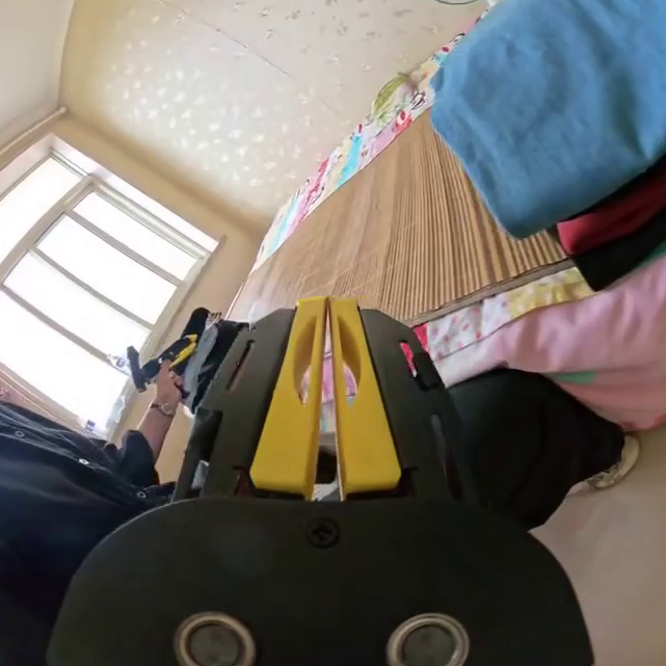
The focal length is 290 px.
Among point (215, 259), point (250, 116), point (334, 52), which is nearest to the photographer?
point (334, 52)

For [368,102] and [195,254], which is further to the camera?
[195,254]

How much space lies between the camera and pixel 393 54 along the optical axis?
1409mm

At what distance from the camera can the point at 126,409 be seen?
84.03 inches

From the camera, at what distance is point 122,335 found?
94.00 inches

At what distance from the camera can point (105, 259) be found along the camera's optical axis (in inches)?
96.07

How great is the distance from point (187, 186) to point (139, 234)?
782mm

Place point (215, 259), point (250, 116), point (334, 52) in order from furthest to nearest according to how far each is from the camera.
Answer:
point (215, 259) → point (250, 116) → point (334, 52)

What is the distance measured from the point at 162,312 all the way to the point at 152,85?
2294 millimetres

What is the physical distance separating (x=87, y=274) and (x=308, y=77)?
280.9 centimetres

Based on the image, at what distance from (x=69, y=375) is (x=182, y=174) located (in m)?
2.447

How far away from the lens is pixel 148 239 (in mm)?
2747

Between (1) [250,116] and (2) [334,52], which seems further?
(1) [250,116]

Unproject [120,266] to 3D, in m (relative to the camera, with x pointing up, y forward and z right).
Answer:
(0.673, 2.518, -2.256)

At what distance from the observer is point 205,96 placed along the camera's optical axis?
1.891 metres

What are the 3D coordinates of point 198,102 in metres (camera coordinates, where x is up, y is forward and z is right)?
(2.091, 1.950, -1.207)

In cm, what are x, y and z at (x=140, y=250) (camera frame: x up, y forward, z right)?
(87.5, 267.8, -211.0)

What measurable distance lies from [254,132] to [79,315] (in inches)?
96.54

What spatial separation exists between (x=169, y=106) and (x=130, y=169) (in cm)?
93.5

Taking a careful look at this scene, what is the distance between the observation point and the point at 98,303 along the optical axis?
2314mm

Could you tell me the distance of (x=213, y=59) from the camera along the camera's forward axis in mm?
1589

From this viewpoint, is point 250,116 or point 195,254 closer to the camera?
point 250,116

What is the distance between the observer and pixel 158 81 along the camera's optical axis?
1.744 m
